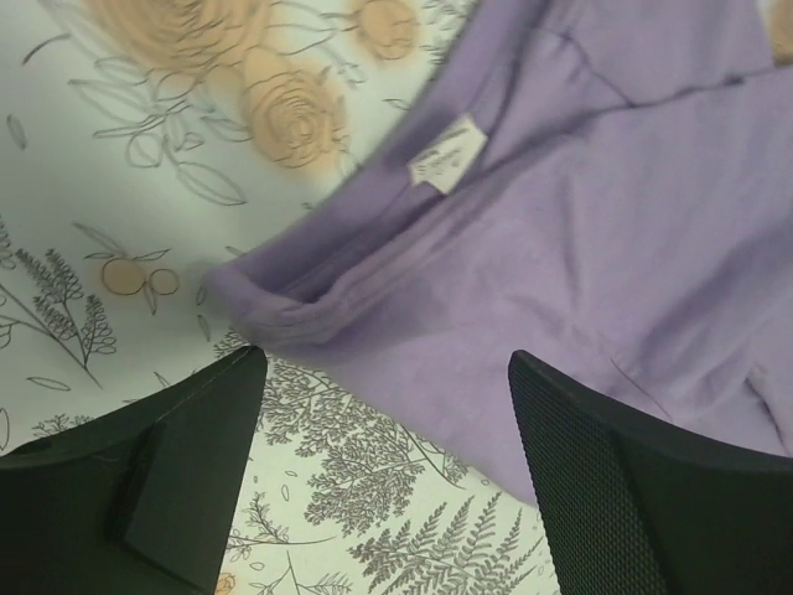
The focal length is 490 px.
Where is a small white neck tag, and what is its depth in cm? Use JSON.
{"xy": [444, 161], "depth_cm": 17.0}
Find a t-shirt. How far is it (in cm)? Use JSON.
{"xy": [612, 238], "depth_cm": 21.1}
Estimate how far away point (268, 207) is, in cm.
15.0
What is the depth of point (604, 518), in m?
0.084
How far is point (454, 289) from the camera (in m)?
0.184
